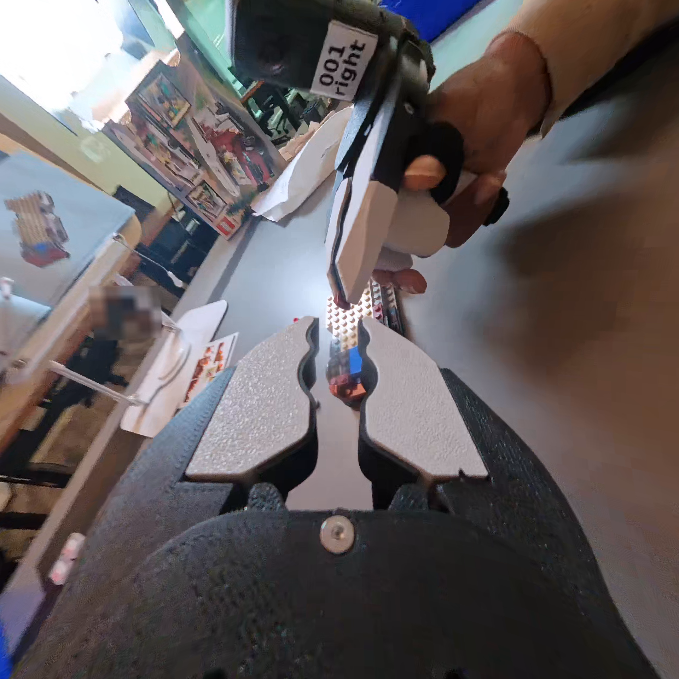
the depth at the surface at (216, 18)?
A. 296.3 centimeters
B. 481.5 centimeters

B

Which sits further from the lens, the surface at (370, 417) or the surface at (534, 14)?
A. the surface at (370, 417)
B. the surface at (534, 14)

B

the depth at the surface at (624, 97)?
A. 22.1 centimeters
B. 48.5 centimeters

A

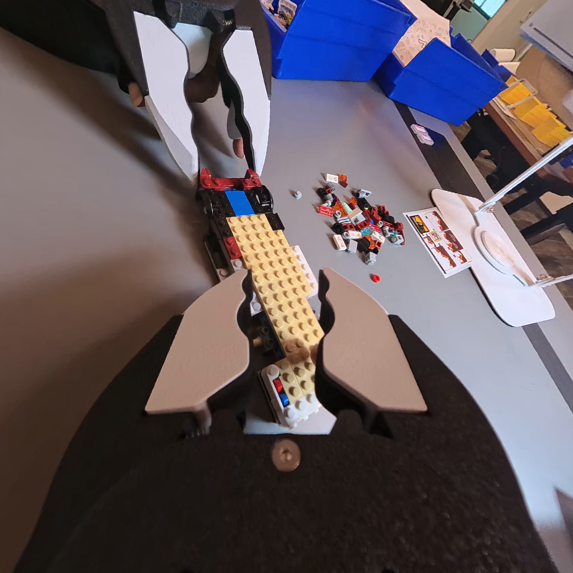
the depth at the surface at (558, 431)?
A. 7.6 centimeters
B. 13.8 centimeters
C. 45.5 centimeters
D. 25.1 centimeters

D

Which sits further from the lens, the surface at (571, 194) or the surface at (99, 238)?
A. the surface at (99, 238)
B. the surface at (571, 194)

B

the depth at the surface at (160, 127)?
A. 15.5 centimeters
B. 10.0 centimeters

A

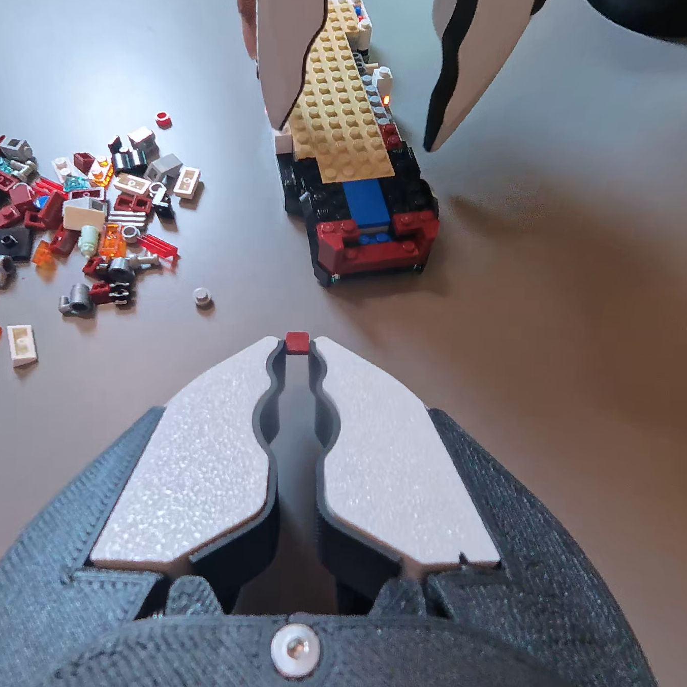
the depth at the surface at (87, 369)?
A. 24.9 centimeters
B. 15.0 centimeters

B

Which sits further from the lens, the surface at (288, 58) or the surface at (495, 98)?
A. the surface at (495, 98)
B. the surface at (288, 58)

A

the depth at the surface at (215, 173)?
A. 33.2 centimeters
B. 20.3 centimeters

B

